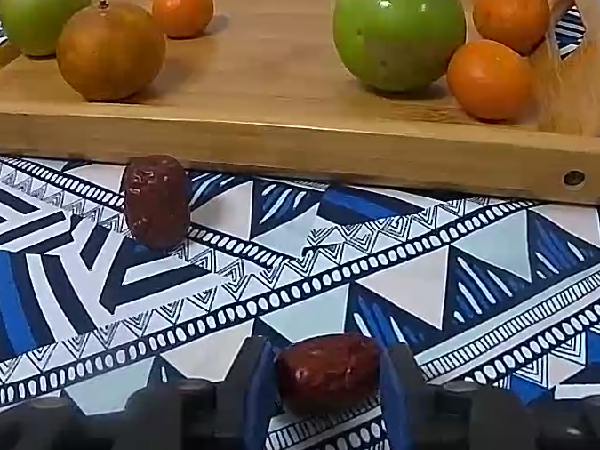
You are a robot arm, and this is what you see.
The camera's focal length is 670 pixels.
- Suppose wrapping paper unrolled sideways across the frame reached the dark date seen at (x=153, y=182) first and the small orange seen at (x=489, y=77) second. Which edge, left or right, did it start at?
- Left.
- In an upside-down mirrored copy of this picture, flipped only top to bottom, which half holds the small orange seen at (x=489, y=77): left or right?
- Right.
